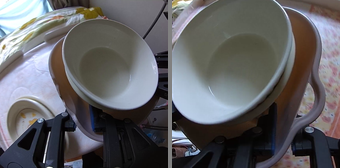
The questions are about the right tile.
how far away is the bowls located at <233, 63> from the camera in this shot 4.9 inches
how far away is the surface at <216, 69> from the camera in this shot 5.1 inches
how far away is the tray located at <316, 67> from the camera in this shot 3.0 inches
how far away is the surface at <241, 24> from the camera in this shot 4.6 inches
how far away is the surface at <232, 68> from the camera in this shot 4.9 inches
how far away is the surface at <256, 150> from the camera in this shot 2.7 inches
